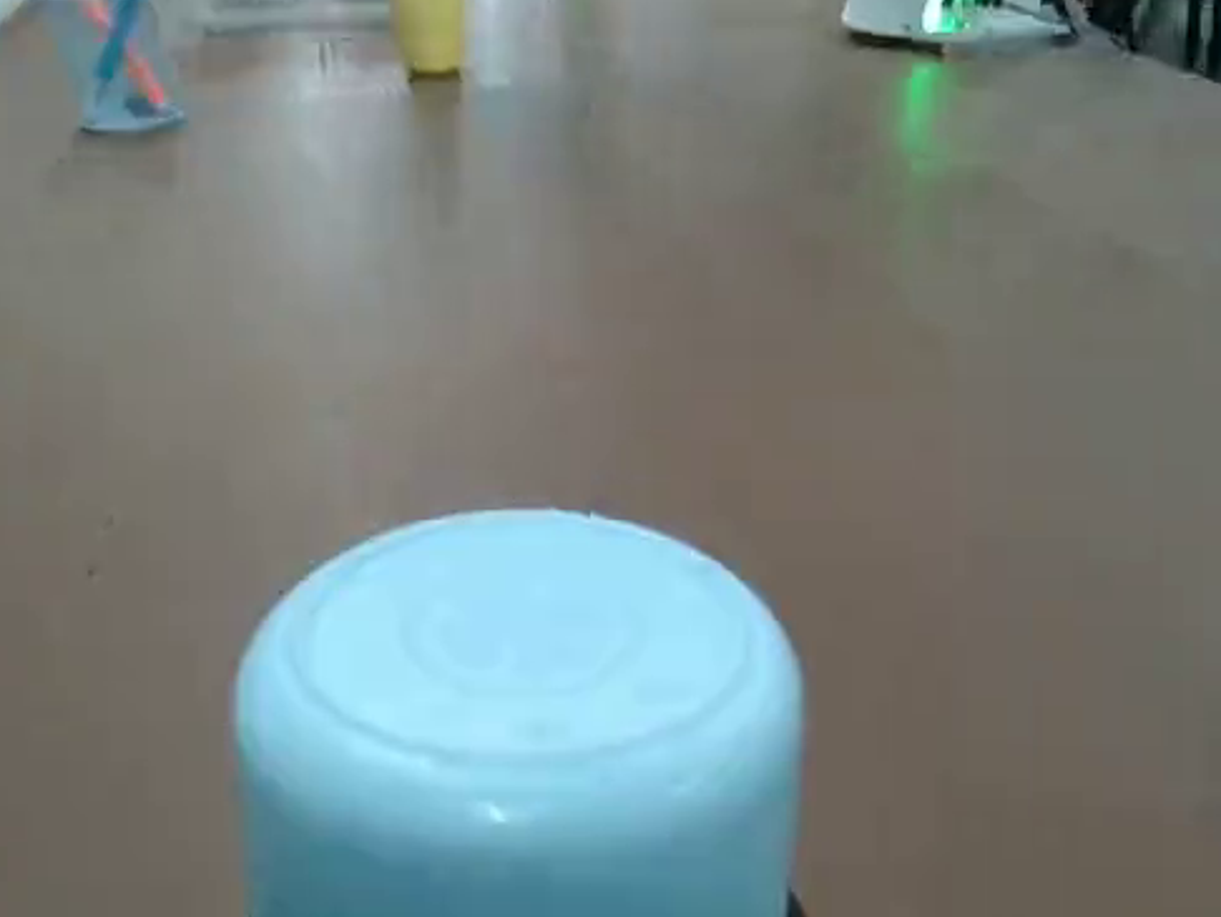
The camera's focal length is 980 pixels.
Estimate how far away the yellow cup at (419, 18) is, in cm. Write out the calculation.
Physical size ≈ 6.5 cm
Edges: (393, 18), (463, 18)
Size in pixels = 463 - 393 = 70 px
Depth = focal length * physical size / size in pixels = 980 * 6.5 / 70 = 91.0 cm
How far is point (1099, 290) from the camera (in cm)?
55.0
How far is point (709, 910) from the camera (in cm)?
8.9
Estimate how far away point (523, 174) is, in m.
0.699
